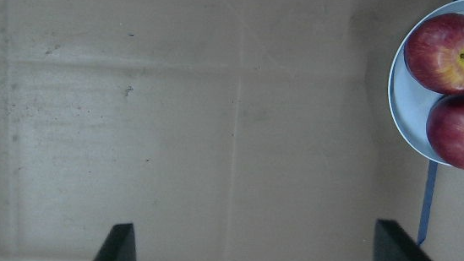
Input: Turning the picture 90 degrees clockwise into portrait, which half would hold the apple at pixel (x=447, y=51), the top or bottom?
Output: Bottom.
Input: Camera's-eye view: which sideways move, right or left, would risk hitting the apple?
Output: Right.
